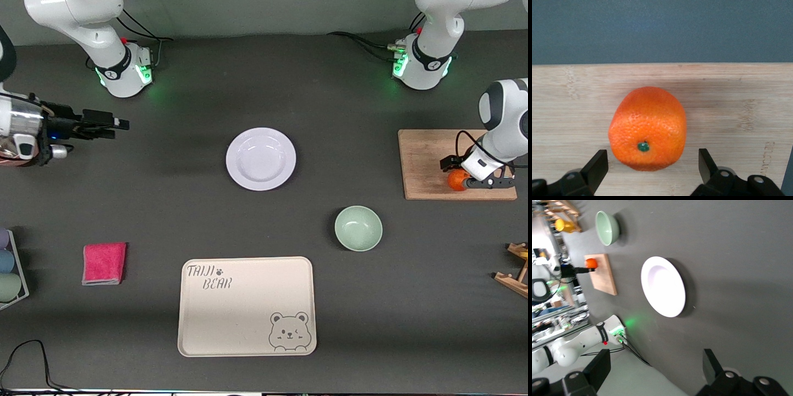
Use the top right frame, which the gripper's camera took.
Tell me the end-effector-frame translation to the orange at [649, 129]. Answer in millimetres.
Left: 0 mm, up: 46 mm, back: 48 mm

